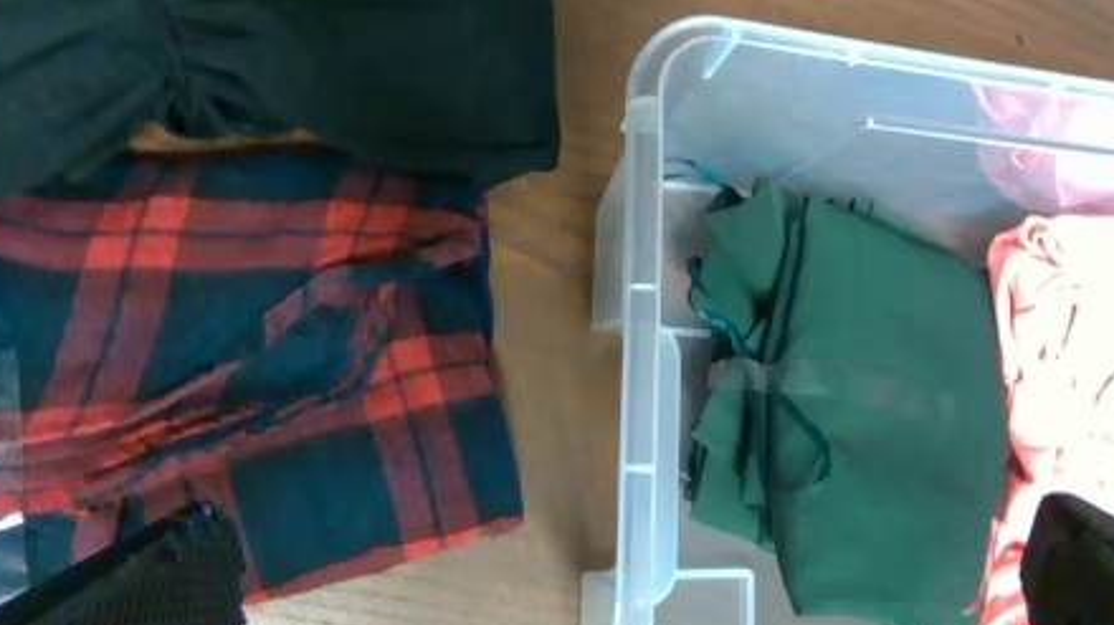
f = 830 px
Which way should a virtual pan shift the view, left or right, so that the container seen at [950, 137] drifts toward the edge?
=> Left
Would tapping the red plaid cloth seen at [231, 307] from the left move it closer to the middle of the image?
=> Yes
